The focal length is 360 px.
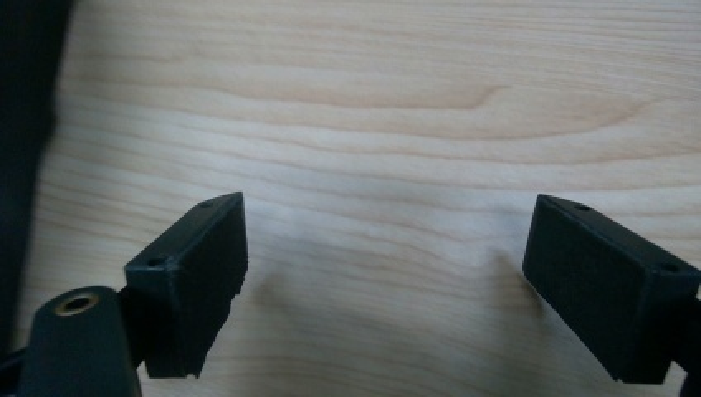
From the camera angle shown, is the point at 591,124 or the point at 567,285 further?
the point at 591,124

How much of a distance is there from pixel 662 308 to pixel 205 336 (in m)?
0.083

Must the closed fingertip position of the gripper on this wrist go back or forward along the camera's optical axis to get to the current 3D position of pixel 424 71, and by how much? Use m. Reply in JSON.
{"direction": "forward", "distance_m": 0.033}

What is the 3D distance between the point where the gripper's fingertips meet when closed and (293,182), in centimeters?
3.3

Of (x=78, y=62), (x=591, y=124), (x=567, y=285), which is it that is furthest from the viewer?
(x=78, y=62)

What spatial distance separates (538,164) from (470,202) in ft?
0.094

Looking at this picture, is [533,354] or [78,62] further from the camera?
[78,62]

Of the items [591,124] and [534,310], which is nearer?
[534,310]

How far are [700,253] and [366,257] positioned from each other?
3.84 inches

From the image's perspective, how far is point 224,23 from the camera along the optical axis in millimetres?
167

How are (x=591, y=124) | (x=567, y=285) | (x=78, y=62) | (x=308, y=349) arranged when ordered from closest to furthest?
(x=567, y=285)
(x=308, y=349)
(x=591, y=124)
(x=78, y=62)

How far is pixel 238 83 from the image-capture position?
0.148 meters

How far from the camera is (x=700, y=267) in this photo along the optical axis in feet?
0.336

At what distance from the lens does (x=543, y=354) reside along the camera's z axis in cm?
9.4

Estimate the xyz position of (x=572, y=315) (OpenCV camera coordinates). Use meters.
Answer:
(0.047, 0.025, 0.076)

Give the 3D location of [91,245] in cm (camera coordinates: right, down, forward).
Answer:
(-8.5, 1.6, 11.7)

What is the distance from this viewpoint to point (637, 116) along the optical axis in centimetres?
12.9

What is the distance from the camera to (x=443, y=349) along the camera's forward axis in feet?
0.316

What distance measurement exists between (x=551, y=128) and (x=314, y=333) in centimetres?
10.7

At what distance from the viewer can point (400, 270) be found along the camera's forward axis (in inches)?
4.22

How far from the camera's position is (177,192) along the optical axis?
125 mm

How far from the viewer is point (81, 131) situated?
141mm

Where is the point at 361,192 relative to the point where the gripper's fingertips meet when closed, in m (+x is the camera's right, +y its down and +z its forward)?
(-0.005, -0.008, 0.008)

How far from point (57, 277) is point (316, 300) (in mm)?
83

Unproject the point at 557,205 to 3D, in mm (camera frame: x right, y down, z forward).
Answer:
(47, 2, 80)

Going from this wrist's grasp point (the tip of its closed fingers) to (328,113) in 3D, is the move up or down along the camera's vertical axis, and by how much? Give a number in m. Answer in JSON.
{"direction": "up", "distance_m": 0.039}

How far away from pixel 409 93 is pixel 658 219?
0.091m
